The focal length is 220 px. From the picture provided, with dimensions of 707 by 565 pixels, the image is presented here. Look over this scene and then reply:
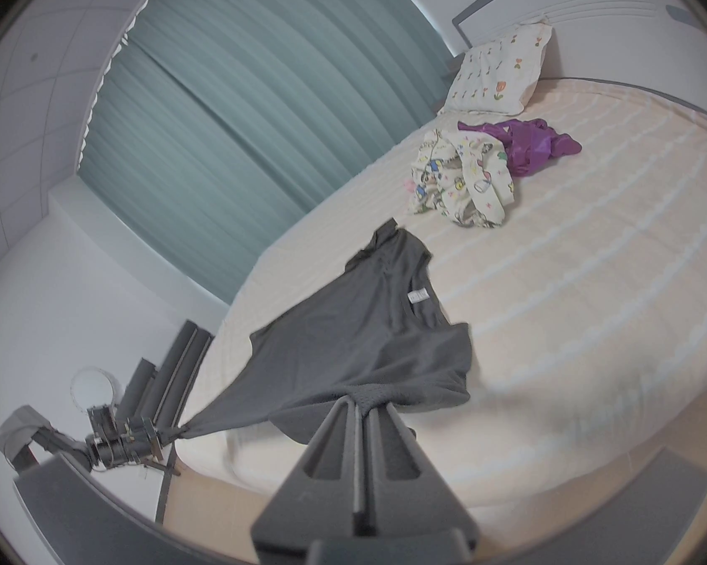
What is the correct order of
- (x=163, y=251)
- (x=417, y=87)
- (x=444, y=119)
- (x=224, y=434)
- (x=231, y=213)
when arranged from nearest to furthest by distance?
(x=224, y=434) < (x=444, y=119) < (x=417, y=87) < (x=231, y=213) < (x=163, y=251)

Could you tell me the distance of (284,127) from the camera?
1.334 metres

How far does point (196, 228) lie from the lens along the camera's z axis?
72.92 inches

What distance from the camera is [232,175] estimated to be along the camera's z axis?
154.4 cm

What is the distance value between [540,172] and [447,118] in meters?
0.855

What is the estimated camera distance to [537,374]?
16.9 cm

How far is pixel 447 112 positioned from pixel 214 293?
295.5 cm

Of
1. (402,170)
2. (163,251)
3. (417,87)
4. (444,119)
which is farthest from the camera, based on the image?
(163,251)

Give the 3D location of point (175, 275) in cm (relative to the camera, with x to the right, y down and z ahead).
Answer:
(-210.6, -8.1, 213.0)

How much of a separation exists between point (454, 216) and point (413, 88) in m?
1.468

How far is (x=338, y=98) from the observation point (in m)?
1.213

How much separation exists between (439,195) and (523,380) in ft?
1.326

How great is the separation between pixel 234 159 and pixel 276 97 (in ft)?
1.917

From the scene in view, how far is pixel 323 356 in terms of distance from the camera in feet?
1.303

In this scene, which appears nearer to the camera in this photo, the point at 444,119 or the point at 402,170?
the point at 402,170

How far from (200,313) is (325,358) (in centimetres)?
255.9

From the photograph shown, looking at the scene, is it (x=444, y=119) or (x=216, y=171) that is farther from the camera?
(x=216, y=171)

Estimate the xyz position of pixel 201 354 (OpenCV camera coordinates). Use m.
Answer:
(-1.675, 0.786, 2.020)

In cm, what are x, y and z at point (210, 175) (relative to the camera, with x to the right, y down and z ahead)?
(-122.1, -91.0, 153.0)

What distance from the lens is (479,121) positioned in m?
0.627

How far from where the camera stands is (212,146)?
53.91 inches

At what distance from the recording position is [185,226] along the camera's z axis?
6.007 feet

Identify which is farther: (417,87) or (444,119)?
(417,87)
